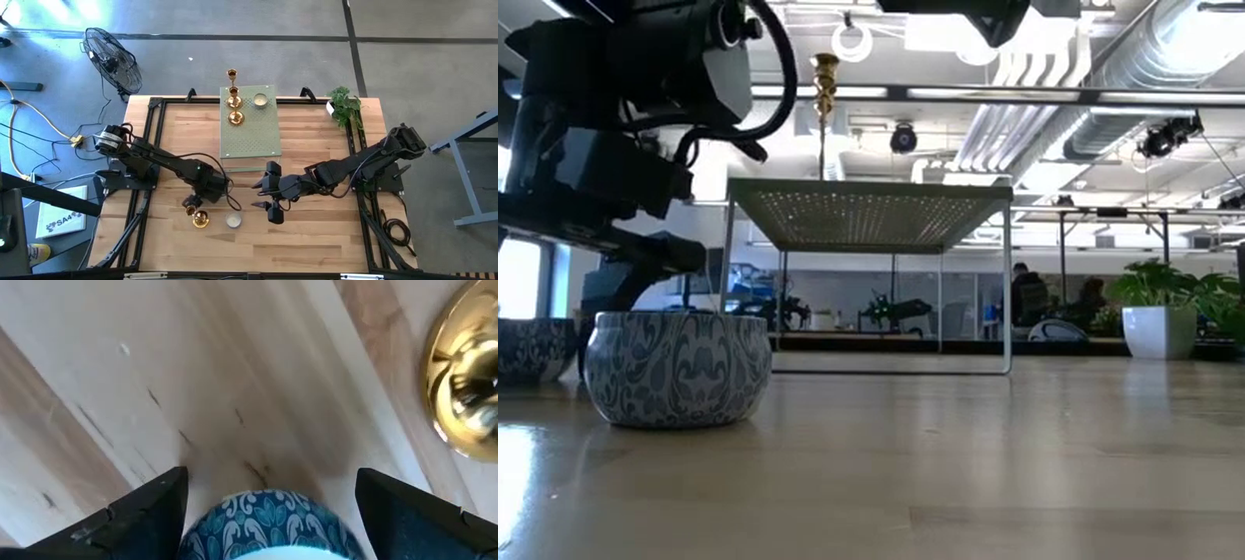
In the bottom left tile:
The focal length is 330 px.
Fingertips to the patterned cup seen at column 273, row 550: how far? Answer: 0.030 meters
